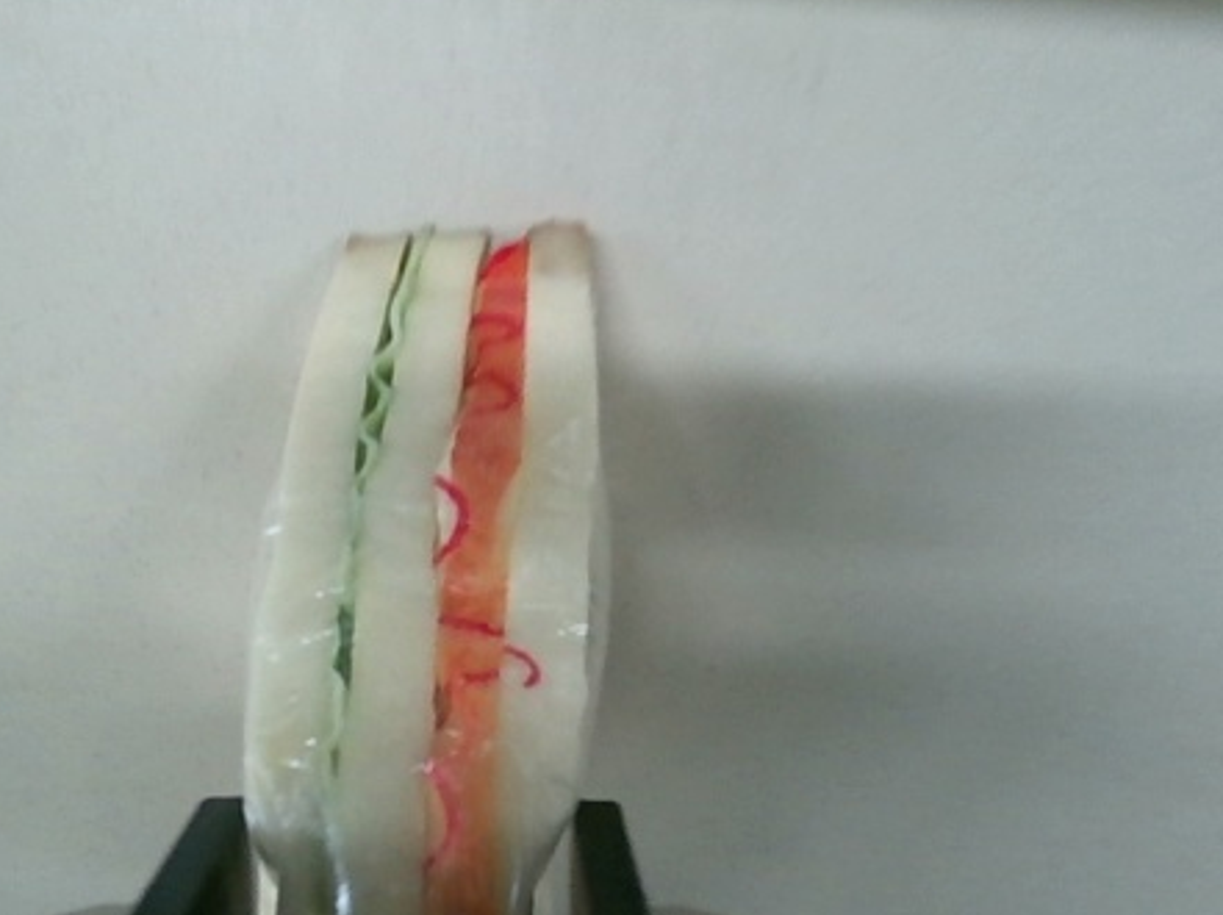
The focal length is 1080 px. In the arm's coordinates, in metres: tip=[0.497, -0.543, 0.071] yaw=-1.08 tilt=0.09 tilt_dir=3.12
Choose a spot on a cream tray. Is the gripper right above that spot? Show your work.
Cream tray: pixel (991, 239)
Where the gripper would land: (415, 849)
Error right in the image ≈ 0.104 m
Error up in the image ≈ 0.088 m
Image right, in the arm's axes = (cos(yaw), sin(yaw)) = (cos(-1.08), sin(-1.08)) = (0.471, -0.882)
Image up, in the arm's axes = (-sin(yaw), cos(yaw)) = (0.882, 0.471)
Move = error right * image right + error up * image up = 0.104 * (0.471, -0.882) + 0.088 * (0.882, 0.471) = (0.127, -0.050) m
Goal = tip + move = (0.497, -0.543) + (0.127, -0.050) = (0.624, -0.593) m
Length of the move = sqrt(0.127^2 + (-0.050)^2) = 0.136 m
Lined up (within 0.02 m)? 0.136 >= 0.02, so no
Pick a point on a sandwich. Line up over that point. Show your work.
Sandwich: pixel (431, 600)
Where the gripper would land: (415, 849)
Error right in the image ≈ 0.004 m
Error up in the image ≈ 0.041 m
Image right, in the arm's axes = (cos(yaw), sin(yaw)) = (cos(-1.08), sin(-1.08)) = (0.471, -0.882)
Image up, in the arm's axes = (-sin(yaw), cos(yaw)) = (0.882, 0.471)
Move = error right * image right + error up * image up = 0.004 * (0.471, -0.882) + 0.041 * (0.882, 0.471) = (0.038, 0.016) m
Goal = tip + move = (0.497, -0.543) + (0.038, 0.016) = (0.535, -0.527) m
Length of the move = sqrt(0.038^2 + 0.016^2) = 0.041 m
Lined up already (within 0.02 m)? 0.041 >= 0.02, so no
